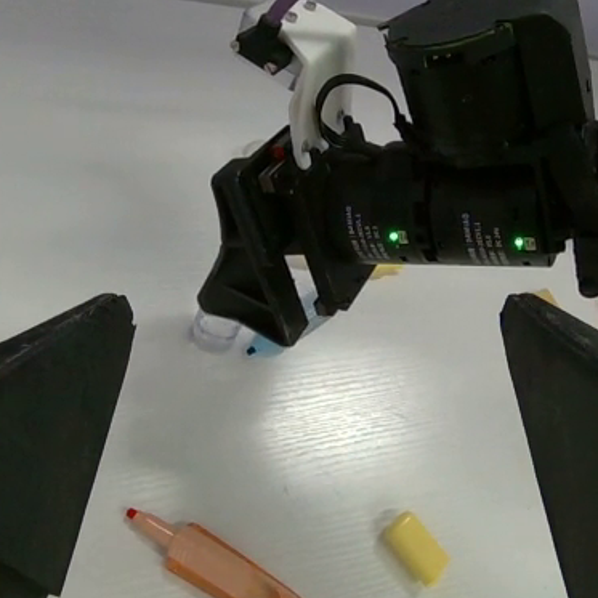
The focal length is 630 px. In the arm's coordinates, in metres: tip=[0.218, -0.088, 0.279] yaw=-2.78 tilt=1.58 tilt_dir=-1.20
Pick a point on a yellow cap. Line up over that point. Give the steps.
Yellow cap: pixel (408, 539)
Where the gripper would land: (166, 557)
Offset right in the image ≈ 0.144 m
Offset up in the image ≈ 0.020 m
Image right, in the arm's axes = (cos(yaw), sin(yaw)) = (cos(-2.78), sin(-2.78)) = (-0.935, -0.354)
Image up, in the arm's axes = (-sin(yaw), cos(yaw)) = (0.354, -0.935)
Move = offset right × image right + offset up × image up = 0.144 × (-0.935, -0.354) + 0.020 × (0.354, -0.935) = (-0.128, -0.070) m
Goal = tip + move = (0.218, -0.088) + (-0.128, -0.070) = (0.090, -0.158) m
Distance to move = √((-0.128)² + (-0.070)²) = 0.146 m
Lined up already (within 0.02 m)? 0.146 ≥ 0.02, so no
